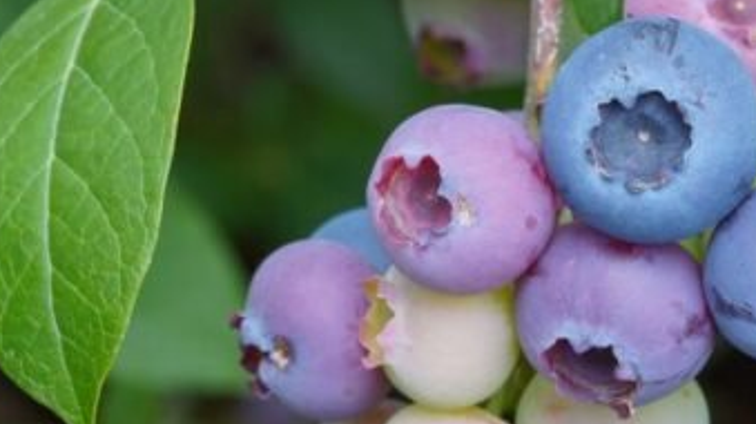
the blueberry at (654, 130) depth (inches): 8
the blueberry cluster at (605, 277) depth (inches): 8
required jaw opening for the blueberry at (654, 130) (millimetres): 14
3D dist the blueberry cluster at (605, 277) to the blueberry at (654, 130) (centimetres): 1
